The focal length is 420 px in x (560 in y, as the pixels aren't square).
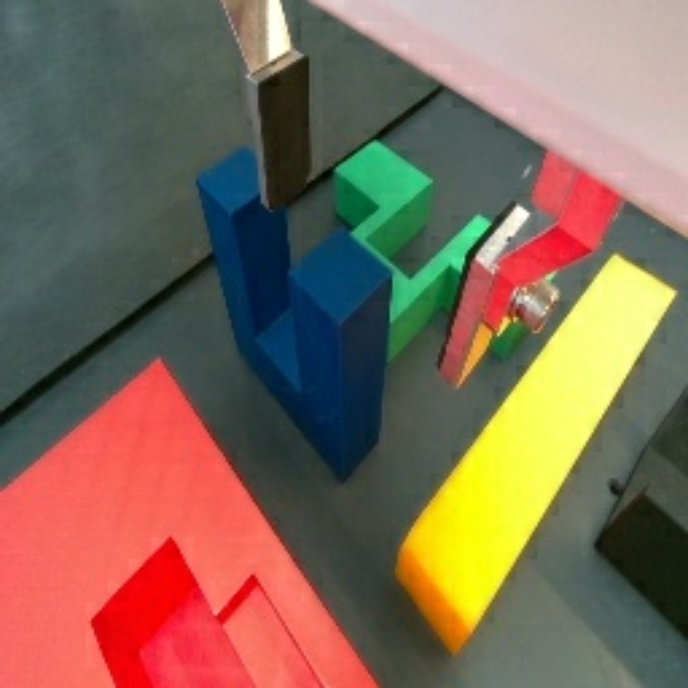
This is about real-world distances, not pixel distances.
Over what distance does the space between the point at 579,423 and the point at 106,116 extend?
12.29 inches

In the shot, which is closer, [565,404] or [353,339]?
[353,339]

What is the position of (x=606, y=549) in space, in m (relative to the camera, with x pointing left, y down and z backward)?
(-0.132, 0.074, -0.204)

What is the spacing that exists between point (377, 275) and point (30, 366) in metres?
0.225

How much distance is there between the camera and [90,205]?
0.270m

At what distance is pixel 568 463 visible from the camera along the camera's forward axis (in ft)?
0.631

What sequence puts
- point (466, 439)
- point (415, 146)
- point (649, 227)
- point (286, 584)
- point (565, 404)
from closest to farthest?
point (286, 584) < point (565, 404) < point (466, 439) < point (649, 227) < point (415, 146)

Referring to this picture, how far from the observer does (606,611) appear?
196mm

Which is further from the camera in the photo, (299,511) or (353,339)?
(299,511)

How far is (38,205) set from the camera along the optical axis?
0.257m

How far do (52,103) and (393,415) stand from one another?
0.840 feet

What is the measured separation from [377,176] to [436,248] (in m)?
0.060

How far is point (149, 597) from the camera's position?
17.3 centimetres

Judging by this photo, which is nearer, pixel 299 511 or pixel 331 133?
pixel 299 511

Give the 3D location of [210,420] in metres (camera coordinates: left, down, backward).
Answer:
(0.075, 0.033, -0.252)

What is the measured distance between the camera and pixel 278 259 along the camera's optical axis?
22.2 cm

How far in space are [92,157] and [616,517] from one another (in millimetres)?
335

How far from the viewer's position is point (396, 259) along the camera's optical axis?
12.36 inches

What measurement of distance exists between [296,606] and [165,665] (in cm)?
7.8

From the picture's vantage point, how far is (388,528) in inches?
8.58

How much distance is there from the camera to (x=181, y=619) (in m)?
0.192

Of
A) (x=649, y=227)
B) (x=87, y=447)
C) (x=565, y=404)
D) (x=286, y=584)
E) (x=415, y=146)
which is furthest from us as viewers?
(x=415, y=146)

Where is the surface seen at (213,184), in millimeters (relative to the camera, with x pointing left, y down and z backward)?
(57, -57, -196)
